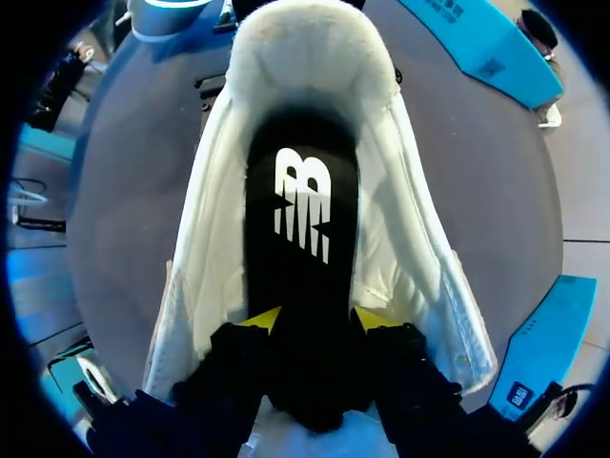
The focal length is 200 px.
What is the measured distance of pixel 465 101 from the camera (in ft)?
0.526

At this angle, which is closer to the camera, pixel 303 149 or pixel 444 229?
pixel 303 149

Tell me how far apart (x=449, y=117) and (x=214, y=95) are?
22.1cm

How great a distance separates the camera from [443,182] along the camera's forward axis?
154 millimetres

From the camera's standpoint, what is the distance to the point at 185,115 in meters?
0.132

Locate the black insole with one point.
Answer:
[303,205]

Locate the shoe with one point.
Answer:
(410, 239)

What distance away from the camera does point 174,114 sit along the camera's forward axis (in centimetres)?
13.1

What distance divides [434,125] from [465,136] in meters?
0.048

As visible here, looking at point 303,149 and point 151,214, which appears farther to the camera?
point 151,214

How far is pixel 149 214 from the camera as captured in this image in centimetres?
13.0

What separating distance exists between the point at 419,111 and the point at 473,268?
167 millimetres

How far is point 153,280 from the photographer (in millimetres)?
131

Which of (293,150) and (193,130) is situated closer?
(293,150)

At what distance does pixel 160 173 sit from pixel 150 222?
0.146 feet

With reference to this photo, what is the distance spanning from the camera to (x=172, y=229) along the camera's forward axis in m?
0.133

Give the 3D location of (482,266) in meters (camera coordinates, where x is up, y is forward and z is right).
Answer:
(-0.034, 0.160, 0.176)

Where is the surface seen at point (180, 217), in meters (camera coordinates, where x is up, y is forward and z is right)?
(0.014, 0.134, -0.111)

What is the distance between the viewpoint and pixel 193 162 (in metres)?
0.134
